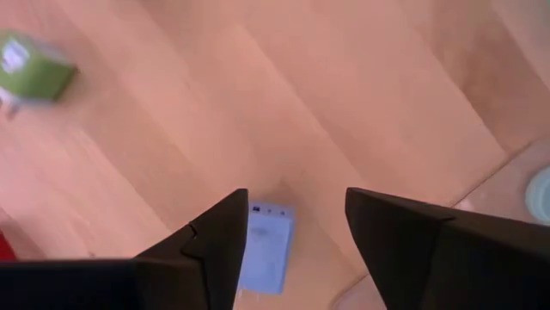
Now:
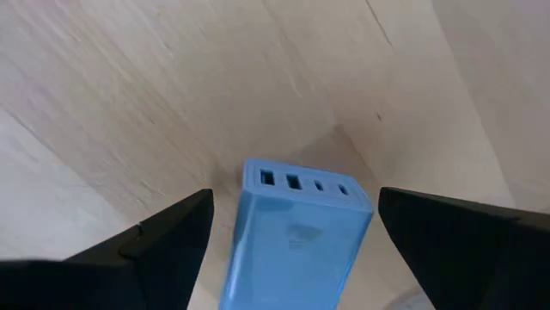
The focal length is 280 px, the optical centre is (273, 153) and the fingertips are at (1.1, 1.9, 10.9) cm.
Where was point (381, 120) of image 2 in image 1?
[303, 176]
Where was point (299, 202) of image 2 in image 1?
[258, 217]
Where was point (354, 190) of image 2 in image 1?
[288, 213]
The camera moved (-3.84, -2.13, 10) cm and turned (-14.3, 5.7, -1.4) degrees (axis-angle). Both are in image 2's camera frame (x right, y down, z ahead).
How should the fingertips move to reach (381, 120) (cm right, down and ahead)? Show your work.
Same point in image 1: (303, 176)
Lens distortion: small
Without the rotation = (303, 176) rotated by (14.3, -5.7, 1.4) degrees = (275, 106)
Parallax in x = 275 - 381 = -106 px
Pixels from centre = 275 - 273 = 2 px
Depth = (focal length * move right - pixels from centre * move ahead) / parallax = (280 * (-3.84) - 2 * 10) / (-106) = (-1075.2 - 20) / (-106) = -1095.2 / (-106) = 10.3 cm
Right of the camera = (x - centre x) * depth / focal length = (381 - 273) * 10.3 / 280 = 4.0 cm
Down from the camera = (y - centre y) * depth / focal length = (120 - 153) * 10.3 / 280 = -1.2 cm
Offset = (right, down, depth) - fingertips = (4.0, -1.2, 10.3) - (1.1, 1.9, 10.9) = (2.9, -3.1, -0.6) cm
Between the fingers? no
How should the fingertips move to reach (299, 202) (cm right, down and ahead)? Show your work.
Same point in image 1: (258, 217)
Lens distortion: small
Without the rotation = (258, 217) rotated by (14.3, -5.7, 1.4) degrees = (230, 146)
Parallax in x = 230 - 299 = -69 px
Pixels from centre = 230 - 273 = -43 px
Depth = (focal length * move right - pixels from centre * move ahead) / parallax = (280 * (-3.84) - (-43) * 10) / (-69) = (-1075.2 - (-430)) / (-69) = -645.2 / (-69) = 9.4 cm
Right of the camera = (x - centre x) * depth / focal length = (299 - 273) * 9.4 / 280 = 0.9 cm
Down from the camera = (y - centre y) * depth / focal length = (202 - 153) * 9.4 / 280 = 1.6 cm
Offset = (right, down, depth) - fingertips = (0.9, 1.6, 9.4) - (1.1, 1.9, 10.9) = (-0.2, -0.3, -1.5) cm
Between the fingers? yes
